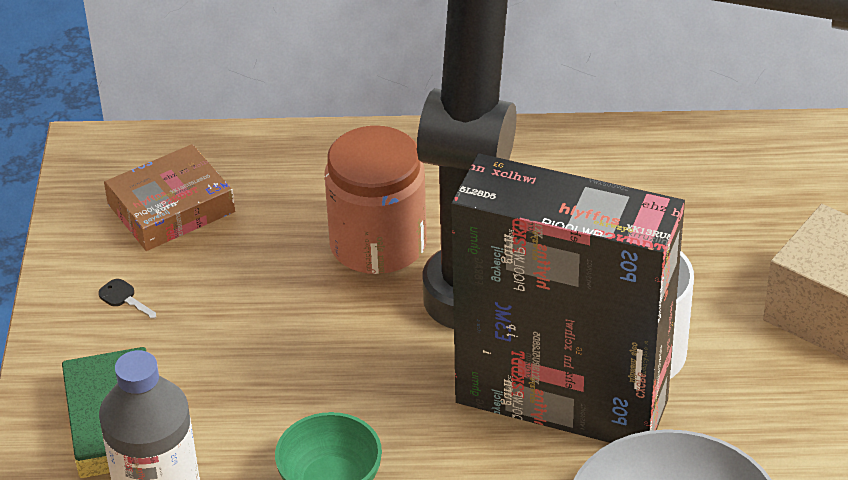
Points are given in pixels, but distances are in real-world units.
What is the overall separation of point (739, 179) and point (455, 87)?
1.228 ft

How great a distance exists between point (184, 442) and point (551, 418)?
0.296 metres

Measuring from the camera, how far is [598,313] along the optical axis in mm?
1550

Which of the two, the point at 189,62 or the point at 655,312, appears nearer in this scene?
the point at 655,312

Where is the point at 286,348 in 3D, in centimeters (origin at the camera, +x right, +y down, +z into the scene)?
(-11.3, 8.9, 172.5)

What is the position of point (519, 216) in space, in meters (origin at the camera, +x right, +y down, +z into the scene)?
(0.069, -0.017, 1.514)

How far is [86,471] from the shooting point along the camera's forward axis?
1624 millimetres

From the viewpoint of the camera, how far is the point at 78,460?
5.293 ft

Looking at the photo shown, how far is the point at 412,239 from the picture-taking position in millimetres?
1767

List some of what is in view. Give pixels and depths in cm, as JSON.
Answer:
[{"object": "box", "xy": [169, 197], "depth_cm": 181.9}]

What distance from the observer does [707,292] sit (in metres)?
1.760

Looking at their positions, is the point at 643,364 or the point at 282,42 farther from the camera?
the point at 282,42

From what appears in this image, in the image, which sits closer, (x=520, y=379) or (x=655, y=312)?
(x=655, y=312)

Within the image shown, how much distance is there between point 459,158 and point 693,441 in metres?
0.279

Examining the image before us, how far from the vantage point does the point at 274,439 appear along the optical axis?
1.654 metres

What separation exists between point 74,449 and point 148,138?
1.297 ft

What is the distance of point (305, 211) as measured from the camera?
184.3 centimetres

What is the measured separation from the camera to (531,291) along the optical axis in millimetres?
1559
